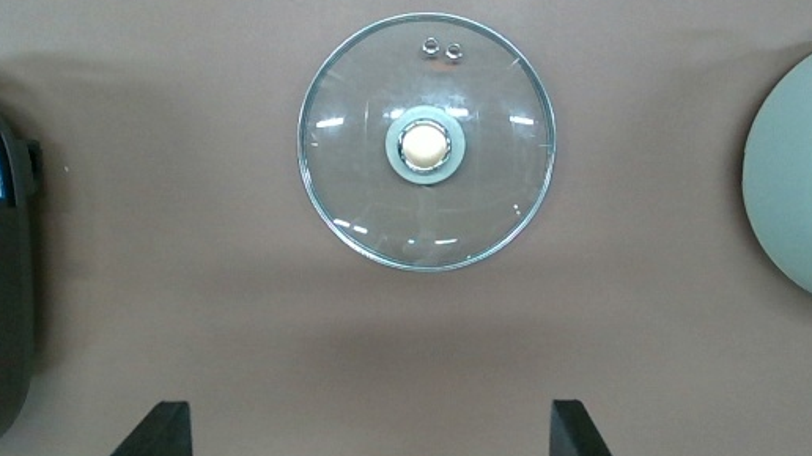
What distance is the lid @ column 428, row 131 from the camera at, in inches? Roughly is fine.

21 in

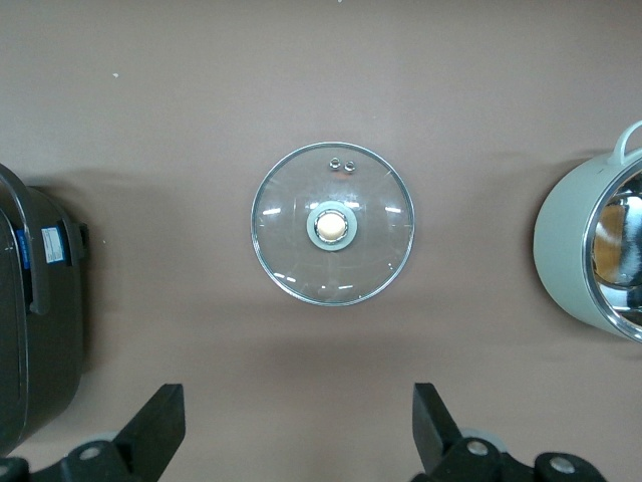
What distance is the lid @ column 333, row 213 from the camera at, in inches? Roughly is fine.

21 in

